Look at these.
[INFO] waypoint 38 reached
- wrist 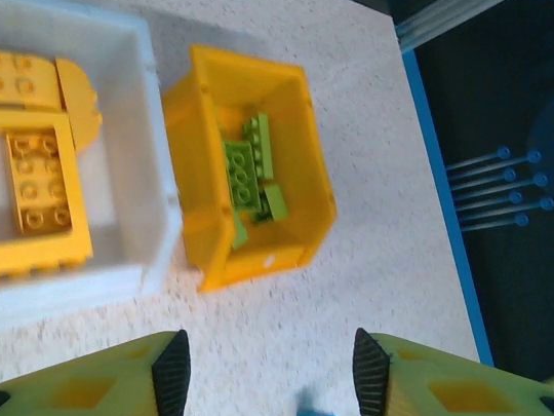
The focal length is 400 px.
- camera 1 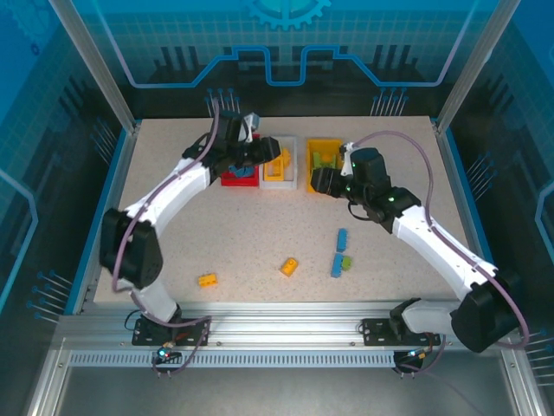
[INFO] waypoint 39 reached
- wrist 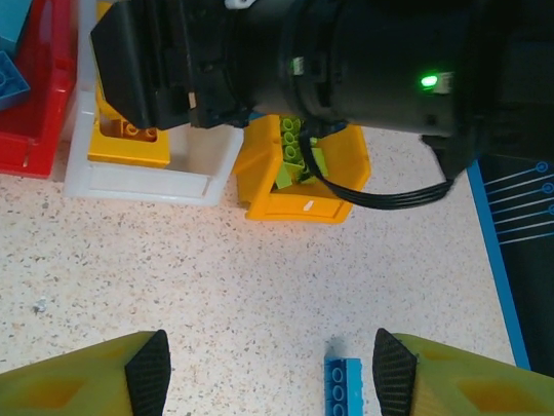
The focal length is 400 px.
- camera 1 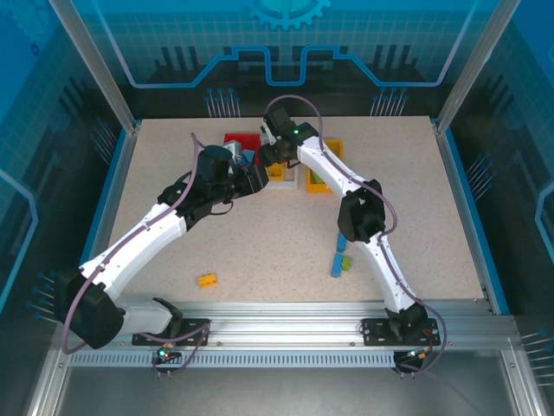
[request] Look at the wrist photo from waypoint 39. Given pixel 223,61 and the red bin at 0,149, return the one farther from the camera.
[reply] the red bin at 0,149
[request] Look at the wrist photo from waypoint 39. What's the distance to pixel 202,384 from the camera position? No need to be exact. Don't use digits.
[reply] thirty-two centimetres
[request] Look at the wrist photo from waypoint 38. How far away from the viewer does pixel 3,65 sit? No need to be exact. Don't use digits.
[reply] twenty-three centimetres
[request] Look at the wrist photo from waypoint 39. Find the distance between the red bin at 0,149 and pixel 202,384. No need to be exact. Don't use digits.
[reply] twenty-three centimetres
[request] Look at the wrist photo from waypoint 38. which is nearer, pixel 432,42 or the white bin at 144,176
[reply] the white bin at 144,176
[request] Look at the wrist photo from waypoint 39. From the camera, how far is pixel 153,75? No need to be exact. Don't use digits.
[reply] nineteen centimetres
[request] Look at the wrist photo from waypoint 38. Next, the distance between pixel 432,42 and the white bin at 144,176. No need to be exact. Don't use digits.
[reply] sixty-four centimetres
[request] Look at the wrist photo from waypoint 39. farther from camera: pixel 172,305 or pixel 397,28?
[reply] pixel 172,305
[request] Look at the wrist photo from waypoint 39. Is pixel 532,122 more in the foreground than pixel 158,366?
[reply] no
